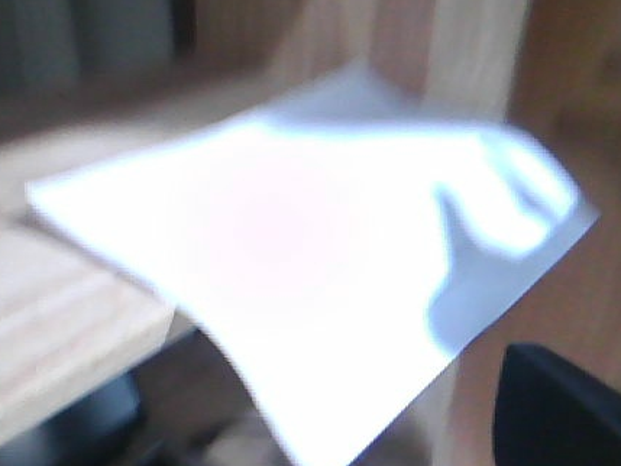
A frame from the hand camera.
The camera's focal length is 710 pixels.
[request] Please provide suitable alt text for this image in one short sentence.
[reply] A blurred white sheet beside a wooden edge.
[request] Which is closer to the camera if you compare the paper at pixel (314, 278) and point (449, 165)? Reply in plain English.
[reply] Closer: the paper at pixel (314, 278)
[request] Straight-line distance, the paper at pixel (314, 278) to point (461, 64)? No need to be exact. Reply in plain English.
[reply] Looks like 9 inches.
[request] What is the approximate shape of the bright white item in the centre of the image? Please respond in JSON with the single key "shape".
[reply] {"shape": "quadrilateral"}
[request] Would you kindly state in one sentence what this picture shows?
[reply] The picture is a blurry close-up of a bright white sheet resembling paper or cloth, extending past the edge of a light wooden surface, with brown wooden surfaces behind it and a dark object at the lower right.
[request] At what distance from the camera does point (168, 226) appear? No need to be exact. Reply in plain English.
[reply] Point (168, 226) sits about 15 inches away.
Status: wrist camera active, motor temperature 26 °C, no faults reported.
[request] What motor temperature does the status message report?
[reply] 26 °C
